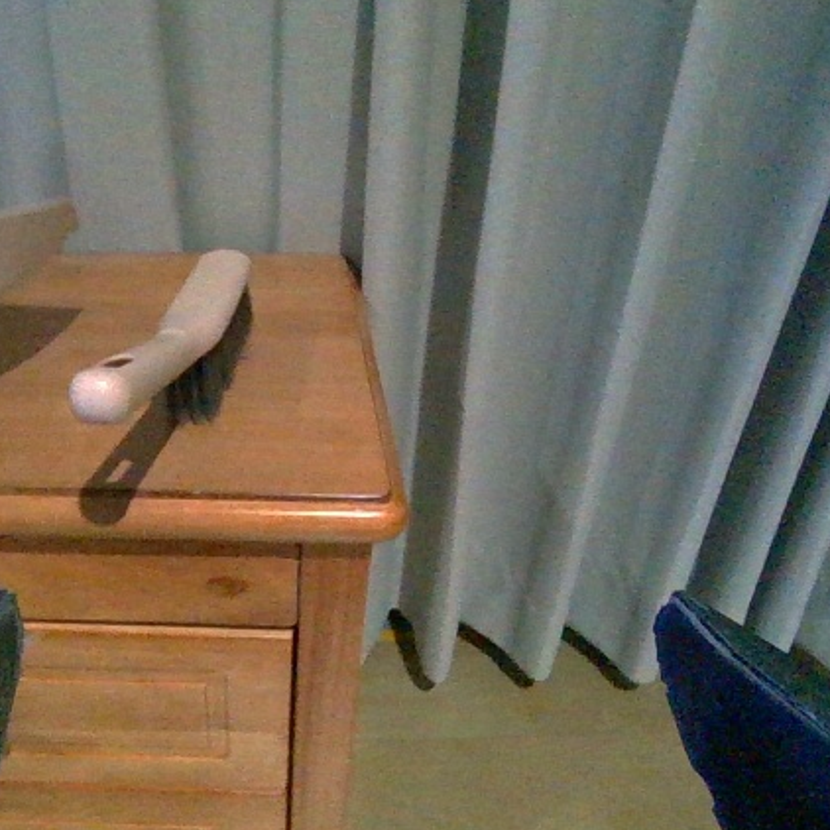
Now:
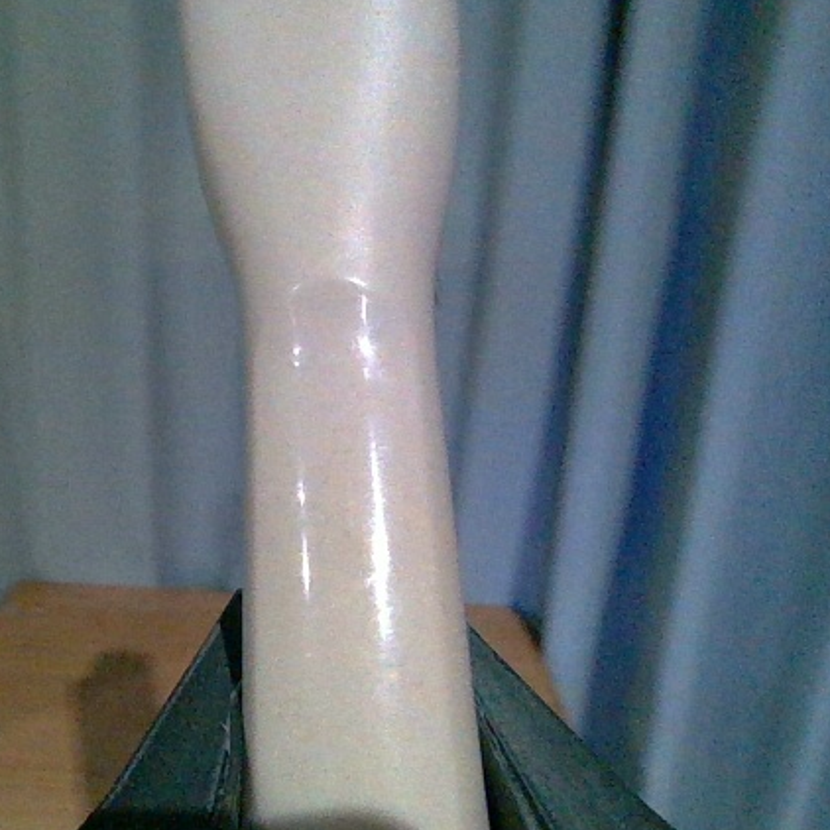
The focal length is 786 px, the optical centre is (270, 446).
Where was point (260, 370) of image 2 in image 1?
moved
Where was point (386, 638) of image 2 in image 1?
moved
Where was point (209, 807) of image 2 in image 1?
on the gripper
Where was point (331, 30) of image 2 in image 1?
out of view
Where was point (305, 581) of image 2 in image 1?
moved
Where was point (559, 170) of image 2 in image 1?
out of view
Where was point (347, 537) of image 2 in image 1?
moved
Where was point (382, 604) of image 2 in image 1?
moved
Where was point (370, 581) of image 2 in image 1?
moved
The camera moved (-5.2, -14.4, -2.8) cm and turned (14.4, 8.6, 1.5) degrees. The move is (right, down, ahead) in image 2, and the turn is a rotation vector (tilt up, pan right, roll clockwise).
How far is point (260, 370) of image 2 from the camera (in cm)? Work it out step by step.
Same point in image 1: it moved, so can't triangulate
Depth by eye ≈ 8.9 cm
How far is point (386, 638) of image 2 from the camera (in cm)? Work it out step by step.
Same point in image 1: it moved, so can't triangulate
Depth by eye ≈ 7.5 cm
